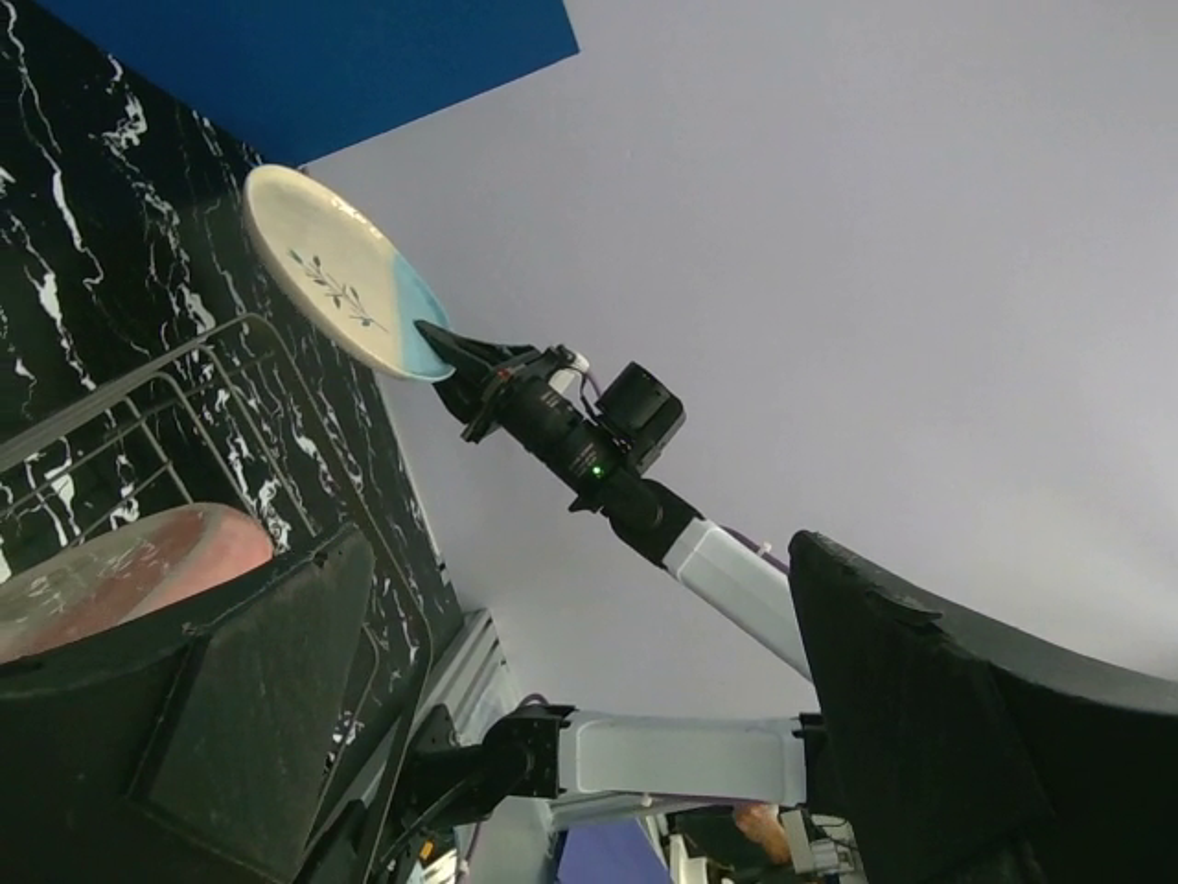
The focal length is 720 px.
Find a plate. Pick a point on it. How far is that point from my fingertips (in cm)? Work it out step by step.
Where the fingertips would meet: pixel (582, 542), depth ~ 14.9 cm
Plate: pixel (328, 258), depth ~ 55.9 cm
Ahead = object depth - fingertip depth = 55.9 - 14.9 = 41.0 cm
Right of the fingertips ~ -20.4 cm
Down from the fingertips ~ -16.8 cm
Distance = sqrt(ahead**2 + right**2 + down**2) = sqrt(41.0**2 + (-20.4)**2 + (-16.8)**2) = 48.8 cm
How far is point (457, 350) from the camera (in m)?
0.600
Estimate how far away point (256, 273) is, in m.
0.613
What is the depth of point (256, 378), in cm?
57.2
